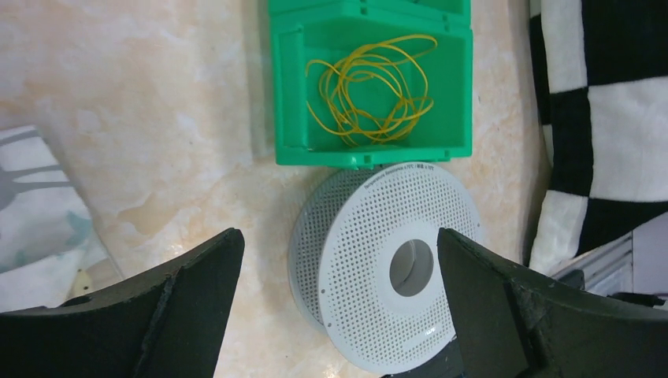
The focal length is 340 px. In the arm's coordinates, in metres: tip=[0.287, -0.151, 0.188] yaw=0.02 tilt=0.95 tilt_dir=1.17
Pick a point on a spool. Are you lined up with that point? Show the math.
Spool: pixel (362, 257)
Where the gripper would land if lowered vertically: (240, 205)
Offset right in the image ≈ 0.086 m
Offset up in the image ≈ -0.043 m
Image right, in the arm's axes = (cos(yaw), sin(yaw)) = (cos(0.02), sin(0.02)) = (1.000, 0.020)
Image up, in the arm's axes = (-sin(yaw), cos(yaw)) = (-0.020, 1.000)
Move = offset right × image right + offset up × image up = 0.086 × (1.000, 0.020) + (-0.043) × (-0.020, 1.000) = (0.087, -0.041) m
Target = tip + move = (0.287, -0.151) + (0.087, -0.041) = (0.374, -0.192) m
Distance to move = √(0.087² + (-0.041)²) = 0.096 m
Lined up (within 0.02 m)? 0.096 ≥ 0.02, so no
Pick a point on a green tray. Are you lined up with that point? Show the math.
Green tray: pixel (318, 31)
Where the gripper would land if lowered vertically: (240, 205)
Offset right in the image ≈ 0.054 m
Offset up in the image ≈ 0.147 m
Image right, in the arm's axes = (cos(yaw), sin(yaw)) = (cos(0.02), sin(0.02)) = (1.000, 0.020)
Image up, in the arm's axes = (-sin(yaw), cos(yaw)) = (-0.020, 1.000)
Move = offset right × image right + offset up × image up = 0.054 × (1.000, 0.020) + 0.147 × (-0.020, 1.000) = (0.051, 0.148) m
Target = tip + move = (0.287, -0.151) + (0.051, 0.148) = (0.338, -0.003) m
Distance to move = √(0.051² + 0.148²) = 0.157 m
Lined up (within 0.02 m)? 0.157 ≥ 0.02, so no
